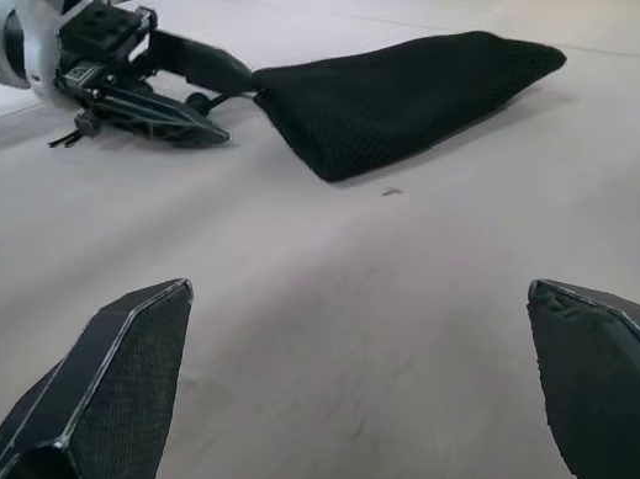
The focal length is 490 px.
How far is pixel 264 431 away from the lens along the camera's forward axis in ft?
0.406

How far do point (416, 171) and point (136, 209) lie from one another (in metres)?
0.127

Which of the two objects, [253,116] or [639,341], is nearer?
[639,341]

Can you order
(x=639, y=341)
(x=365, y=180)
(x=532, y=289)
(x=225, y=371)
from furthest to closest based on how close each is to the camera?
(x=365, y=180)
(x=225, y=371)
(x=532, y=289)
(x=639, y=341)

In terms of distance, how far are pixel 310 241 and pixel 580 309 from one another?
0.114 meters

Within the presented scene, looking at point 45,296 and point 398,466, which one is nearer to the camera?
point 398,466

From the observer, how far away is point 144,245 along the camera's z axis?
0.197 meters

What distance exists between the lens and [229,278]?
173 millimetres

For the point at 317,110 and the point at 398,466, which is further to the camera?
the point at 317,110

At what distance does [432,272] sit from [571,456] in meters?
0.086

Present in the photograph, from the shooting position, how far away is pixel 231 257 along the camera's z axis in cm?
18.2

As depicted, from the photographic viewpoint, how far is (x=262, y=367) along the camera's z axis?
0.141 m

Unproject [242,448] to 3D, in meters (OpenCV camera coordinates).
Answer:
(-0.019, 0.053, 0.120)

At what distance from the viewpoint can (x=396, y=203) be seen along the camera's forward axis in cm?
19.7

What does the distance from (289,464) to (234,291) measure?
0.067 m

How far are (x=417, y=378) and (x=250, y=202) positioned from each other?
0.366 feet

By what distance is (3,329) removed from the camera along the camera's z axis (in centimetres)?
16.9

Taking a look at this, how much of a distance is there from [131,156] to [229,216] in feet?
0.305

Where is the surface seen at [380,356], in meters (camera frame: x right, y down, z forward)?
(0.017, 0.034, 0.139)

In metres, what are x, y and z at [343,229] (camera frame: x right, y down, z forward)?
(0.009, -0.004, 0.188)

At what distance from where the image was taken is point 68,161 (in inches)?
10.56

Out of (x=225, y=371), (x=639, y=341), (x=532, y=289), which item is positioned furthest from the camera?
(x=225, y=371)

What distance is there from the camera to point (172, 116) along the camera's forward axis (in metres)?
0.260
